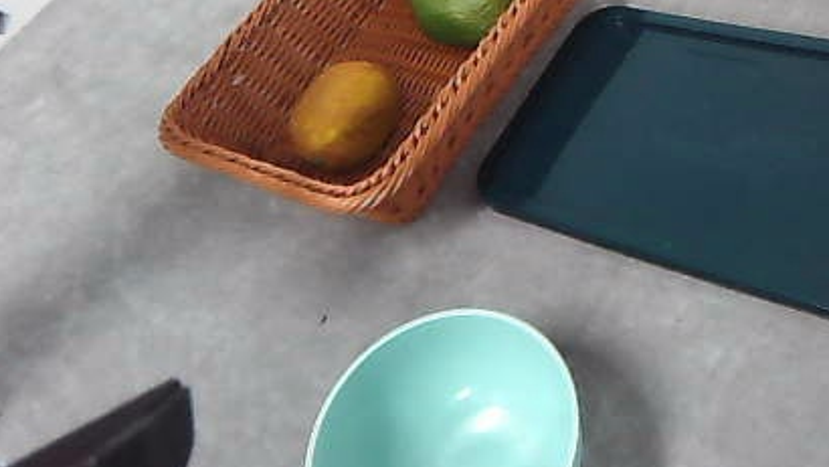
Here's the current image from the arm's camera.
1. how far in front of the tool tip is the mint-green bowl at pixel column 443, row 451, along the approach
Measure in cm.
24.6 centimeters.
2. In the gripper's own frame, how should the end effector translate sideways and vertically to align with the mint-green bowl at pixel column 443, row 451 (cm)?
3.8 centimeters to the left / 19.6 centimeters down.
